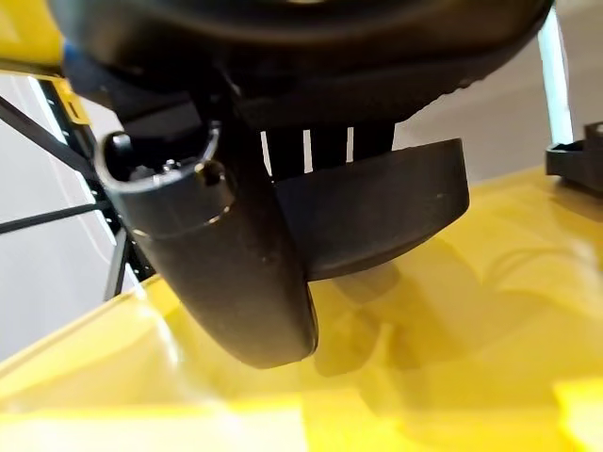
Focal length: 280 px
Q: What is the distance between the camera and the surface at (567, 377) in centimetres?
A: 8.9 cm
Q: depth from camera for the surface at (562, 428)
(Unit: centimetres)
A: 7.6 cm
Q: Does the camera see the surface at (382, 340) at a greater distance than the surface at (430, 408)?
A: yes
